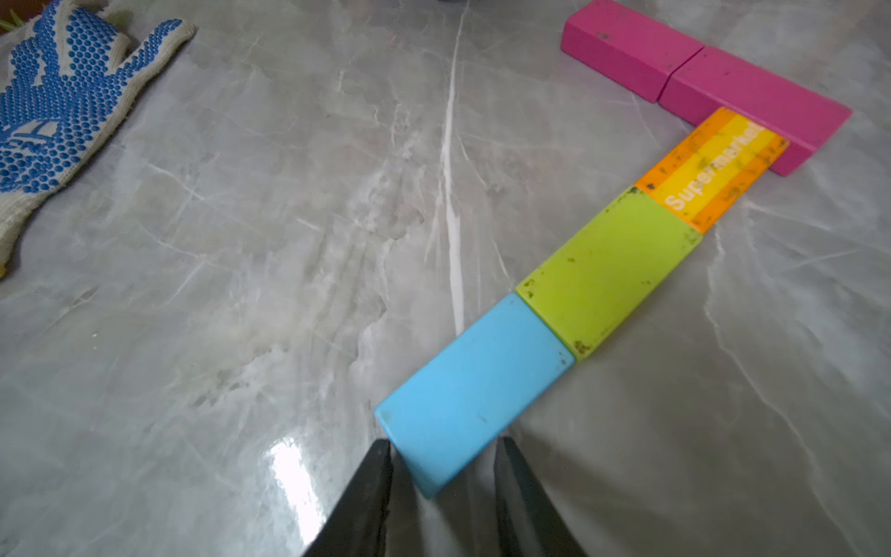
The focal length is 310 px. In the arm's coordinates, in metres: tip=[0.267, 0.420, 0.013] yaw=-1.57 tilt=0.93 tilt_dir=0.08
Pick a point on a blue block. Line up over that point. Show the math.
Blue block: at (462, 399)
Where the gripper would land: (444, 456)
Error right in the image ≈ 0.006 m
Error up in the image ≈ 0.015 m
Image right, in the arm's axes = (cos(yaw), sin(yaw)) = (cos(-1.57), sin(-1.57)) = (0.001, -1.000)
Image up, in the arm's axes = (-sin(yaw), cos(yaw)) = (1.000, 0.001)
Move = error right · image right + error up · image up = 0.006 · (0.001, -1.000) + 0.015 · (1.000, 0.001) = (0.015, -0.006) m
Goal = tip + move = (0.267, 0.420) + (0.015, -0.006) = (0.282, 0.414) m
Length of the move = √(0.015² + (-0.006)²) = 0.016 m
Lined up before the move (within 0.02 m)? 0.016 < 0.02, so yes
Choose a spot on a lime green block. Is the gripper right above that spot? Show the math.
Lime green block: at (586, 288)
Where the gripper would land: (444, 456)
Error right in the image ≈ 0.047 m
Error up in the image ≈ 0.047 m
Image right, in the arm's axes = (cos(yaw), sin(yaw)) = (cos(-1.57), sin(-1.57)) = (0.001, -1.000)
Image up, in the arm's axes = (-sin(yaw), cos(yaw)) = (1.000, 0.001)
Move = error right · image right + error up · image up = 0.047 · (0.001, -1.000) + 0.047 · (1.000, 0.001) = (0.047, -0.047) m
Goal = tip + move = (0.267, 0.420) + (0.047, -0.047) = (0.314, 0.373) m
Length of the move = √(0.047² + (-0.047)²) = 0.066 m
Lined up (within 0.02 m)? 0.066 ≥ 0.02, so no
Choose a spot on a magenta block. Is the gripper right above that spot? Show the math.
Magenta block: at (716, 80)
Where the gripper would land: (444, 456)
Error right in the image ≈ 0.118 m
Error up in the image ≈ 0.137 m
Image right, in the arm's axes = (cos(yaw), sin(yaw)) = (cos(-1.57), sin(-1.57)) = (0.001, -1.000)
Image up, in the arm's axes = (-sin(yaw), cos(yaw)) = (1.000, 0.001)
Move = error right · image right + error up · image up = 0.118 · (0.001, -1.000) + 0.137 · (1.000, 0.001) = (0.137, -0.118) m
Goal = tip + move = (0.267, 0.420) + (0.137, -0.118) = (0.404, 0.302) m
Length of the move = √(0.137² + (-0.118)²) = 0.181 m
Lined up (within 0.02 m)? 0.181 ≥ 0.02, so no
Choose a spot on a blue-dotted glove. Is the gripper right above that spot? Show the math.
Blue-dotted glove: at (72, 87)
Where the gripper would land: (444, 456)
Error right in the image ≈ -0.233 m
Error up in the image ≈ 0.185 m
Image right, in the arm's axes = (cos(yaw), sin(yaw)) = (cos(-1.57), sin(-1.57)) = (0.001, -1.000)
Image up, in the arm's axes = (-sin(yaw), cos(yaw)) = (1.000, 0.001)
Move = error right · image right + error up · image up = -0.233 · (0.001, -1.000) + 0.185 · (1.000, 0.001) = (0.185, 0.233) m
Goal = tip + move = (0.267, 0.420) + (0.185, 0.233) = (0.452, 0.653) m
Length of the move = √(0.185² + 0.233²) = 0.298 m
Lined up (within 0.02 m)? 0.298 ≥ 0.02, so no
